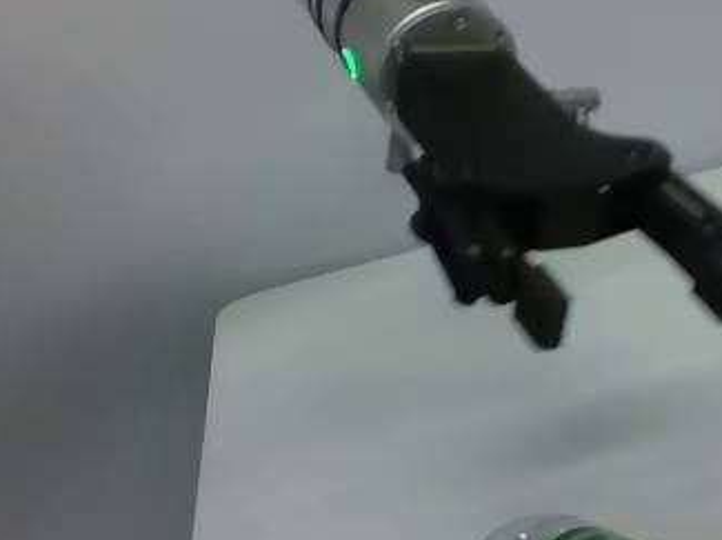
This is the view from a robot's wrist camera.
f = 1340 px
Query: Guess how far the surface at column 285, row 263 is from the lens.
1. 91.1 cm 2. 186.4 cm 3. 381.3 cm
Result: 1.
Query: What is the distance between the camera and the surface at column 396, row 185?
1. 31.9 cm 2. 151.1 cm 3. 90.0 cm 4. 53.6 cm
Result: 3.
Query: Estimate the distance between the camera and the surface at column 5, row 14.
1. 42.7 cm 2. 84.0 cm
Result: 2.
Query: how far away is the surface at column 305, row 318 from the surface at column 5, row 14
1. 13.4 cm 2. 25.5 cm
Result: 2.
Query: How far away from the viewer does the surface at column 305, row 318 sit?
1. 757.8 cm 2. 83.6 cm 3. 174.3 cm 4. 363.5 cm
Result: 2.
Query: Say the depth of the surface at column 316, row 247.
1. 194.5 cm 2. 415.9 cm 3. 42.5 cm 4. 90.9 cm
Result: 4.
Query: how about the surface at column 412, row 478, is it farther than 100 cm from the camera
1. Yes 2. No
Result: 2.
